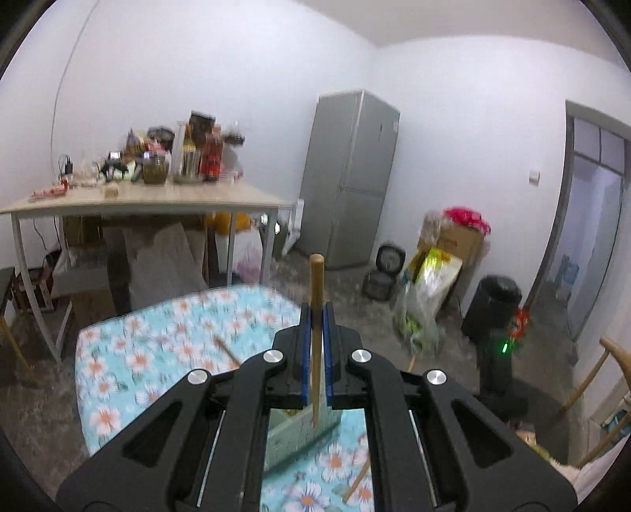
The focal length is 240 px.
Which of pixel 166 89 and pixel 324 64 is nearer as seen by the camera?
pixel 166 89

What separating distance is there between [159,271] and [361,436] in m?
1.221

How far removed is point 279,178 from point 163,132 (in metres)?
1.219

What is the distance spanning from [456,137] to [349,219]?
4.173ft

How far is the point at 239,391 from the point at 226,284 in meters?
1.592

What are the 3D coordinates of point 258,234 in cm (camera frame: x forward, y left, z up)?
(189.3, 46.9, 13.1)

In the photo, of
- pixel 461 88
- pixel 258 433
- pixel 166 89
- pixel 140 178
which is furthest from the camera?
pixel 461 88

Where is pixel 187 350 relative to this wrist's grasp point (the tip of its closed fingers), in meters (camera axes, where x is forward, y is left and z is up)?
(0.284, 0.264, -0.170)

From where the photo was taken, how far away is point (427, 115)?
190.7cm

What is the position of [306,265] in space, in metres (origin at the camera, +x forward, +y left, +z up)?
(2.252, 0.100, -0.140)

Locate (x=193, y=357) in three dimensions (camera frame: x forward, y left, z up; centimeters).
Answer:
(40.3, 24.7, -21.4)

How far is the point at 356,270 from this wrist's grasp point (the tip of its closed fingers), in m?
2.253

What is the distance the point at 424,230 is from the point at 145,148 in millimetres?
2079

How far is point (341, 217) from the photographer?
209.9 cm

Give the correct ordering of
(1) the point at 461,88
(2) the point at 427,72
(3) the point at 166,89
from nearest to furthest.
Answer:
1. (3) the point at 166,89
2. (1) the point at 461,88
3. (2) the point at 427,72

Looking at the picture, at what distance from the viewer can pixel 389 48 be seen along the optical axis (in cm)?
207.6

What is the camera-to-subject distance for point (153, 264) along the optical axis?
104.8 cm

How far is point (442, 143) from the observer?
1.840 m

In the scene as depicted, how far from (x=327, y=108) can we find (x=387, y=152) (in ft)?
2.368

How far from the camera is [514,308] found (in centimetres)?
126.2

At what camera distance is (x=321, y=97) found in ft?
6.940

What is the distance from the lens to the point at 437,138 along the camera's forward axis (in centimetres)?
186.9

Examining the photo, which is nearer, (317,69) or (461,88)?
(461,88)

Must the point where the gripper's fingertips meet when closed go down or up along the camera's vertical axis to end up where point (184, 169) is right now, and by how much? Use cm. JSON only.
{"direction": "up", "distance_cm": 43.8}

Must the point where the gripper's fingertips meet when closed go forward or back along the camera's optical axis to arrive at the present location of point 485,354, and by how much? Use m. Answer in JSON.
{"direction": "forward", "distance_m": 0.109}

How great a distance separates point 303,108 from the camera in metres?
2.138

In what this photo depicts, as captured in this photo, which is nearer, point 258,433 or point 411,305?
point 258,433
